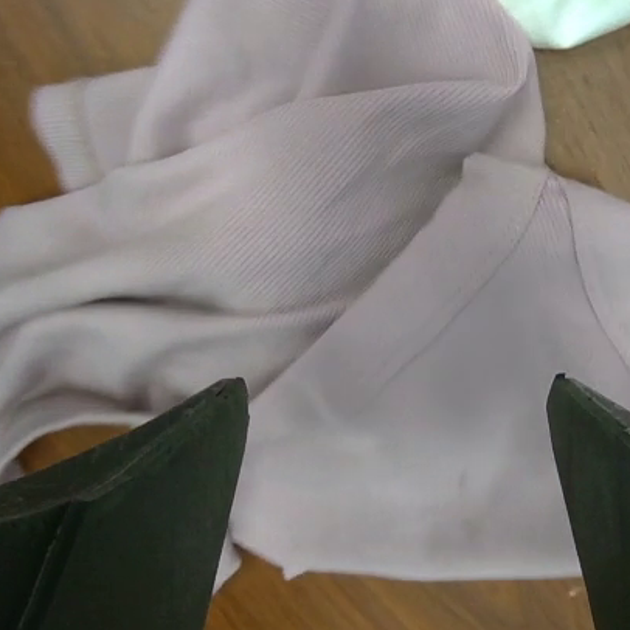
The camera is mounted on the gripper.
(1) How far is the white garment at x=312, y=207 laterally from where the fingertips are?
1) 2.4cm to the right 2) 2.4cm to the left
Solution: 2
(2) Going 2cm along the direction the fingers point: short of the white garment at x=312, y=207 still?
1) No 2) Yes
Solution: 2
